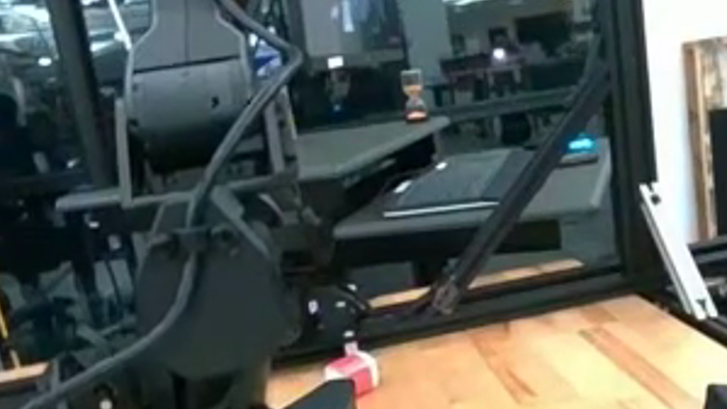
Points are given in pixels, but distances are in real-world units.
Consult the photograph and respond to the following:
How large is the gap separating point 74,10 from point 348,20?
41.1 centimetres

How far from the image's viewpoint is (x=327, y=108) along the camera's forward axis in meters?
1.550

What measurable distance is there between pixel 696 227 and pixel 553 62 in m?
0.969

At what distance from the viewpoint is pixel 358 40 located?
4.021 ft

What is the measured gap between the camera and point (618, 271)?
2.721 feet

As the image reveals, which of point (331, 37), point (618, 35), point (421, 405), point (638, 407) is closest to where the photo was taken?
point (638, 407)

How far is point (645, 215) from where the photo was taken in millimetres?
770

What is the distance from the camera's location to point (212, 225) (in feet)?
1.109

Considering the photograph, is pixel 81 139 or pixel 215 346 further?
pixel 81 139

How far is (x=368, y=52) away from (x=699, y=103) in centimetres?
236.2

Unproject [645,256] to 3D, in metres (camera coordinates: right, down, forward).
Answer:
(0.294, 0.054, 0.793)

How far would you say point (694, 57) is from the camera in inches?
125.81

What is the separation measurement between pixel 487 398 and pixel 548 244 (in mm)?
437

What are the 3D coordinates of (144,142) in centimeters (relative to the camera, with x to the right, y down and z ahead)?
(-10.4, -2.9, 39.6)

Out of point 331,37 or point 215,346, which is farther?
point 331,37

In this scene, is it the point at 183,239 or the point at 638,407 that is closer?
the point at 183,239

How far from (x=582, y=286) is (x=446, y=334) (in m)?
0.157

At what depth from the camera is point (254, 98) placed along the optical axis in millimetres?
398

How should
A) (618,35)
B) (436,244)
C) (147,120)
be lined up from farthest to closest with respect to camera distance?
(436,244) > (618,35) > (147,120)

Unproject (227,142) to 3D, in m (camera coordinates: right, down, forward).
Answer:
(-0.062, -0.028, 0.379)

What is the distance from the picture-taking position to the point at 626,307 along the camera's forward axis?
0.767m

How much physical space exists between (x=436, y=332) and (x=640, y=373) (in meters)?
0.233

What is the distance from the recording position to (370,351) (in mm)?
777
